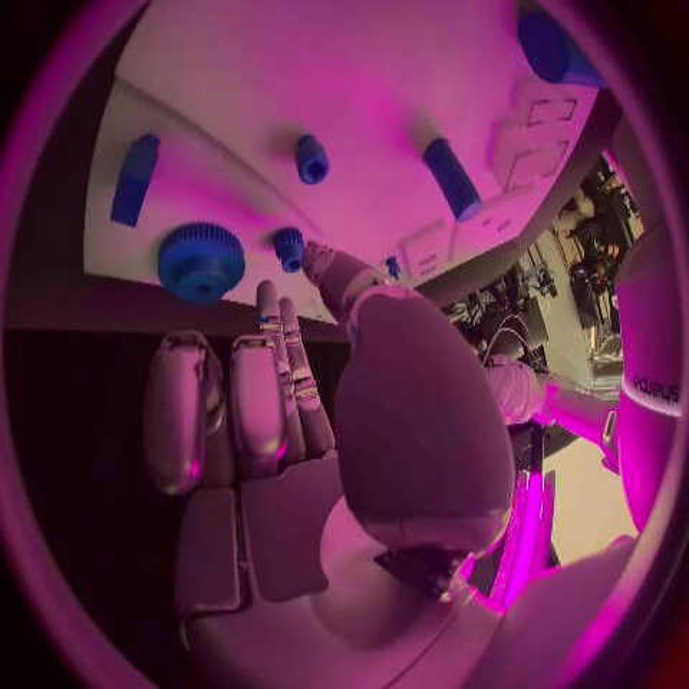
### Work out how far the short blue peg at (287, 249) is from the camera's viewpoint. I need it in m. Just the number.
0.121

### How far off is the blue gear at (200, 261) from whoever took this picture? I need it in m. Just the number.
0.097

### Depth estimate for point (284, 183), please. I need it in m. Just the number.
0.082

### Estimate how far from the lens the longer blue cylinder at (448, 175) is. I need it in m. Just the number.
0.076

